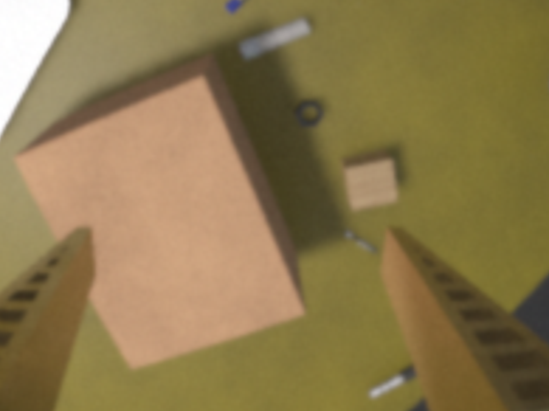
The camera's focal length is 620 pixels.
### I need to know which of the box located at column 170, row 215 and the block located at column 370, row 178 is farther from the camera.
block

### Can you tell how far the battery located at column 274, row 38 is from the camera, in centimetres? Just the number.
37

